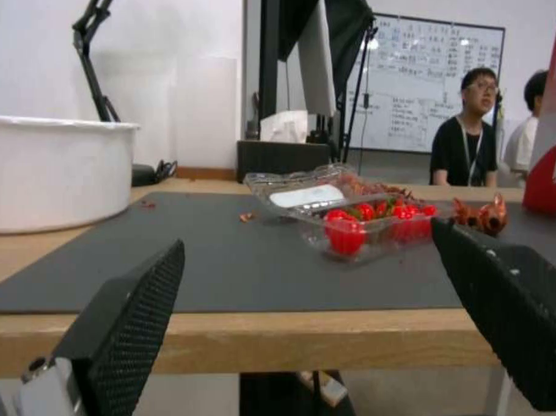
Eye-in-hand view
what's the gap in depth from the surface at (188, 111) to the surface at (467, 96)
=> 1.12 meters
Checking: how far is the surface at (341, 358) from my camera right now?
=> 0.19 meters
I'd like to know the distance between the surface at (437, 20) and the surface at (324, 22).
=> 1.93 meters
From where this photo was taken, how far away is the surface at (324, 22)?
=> 1.25 meters
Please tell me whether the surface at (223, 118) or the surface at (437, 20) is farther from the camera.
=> the surface at (437, 20)
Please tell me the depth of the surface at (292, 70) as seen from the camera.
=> 2.57 meters
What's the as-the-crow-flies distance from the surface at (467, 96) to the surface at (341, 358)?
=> 2.13 meters
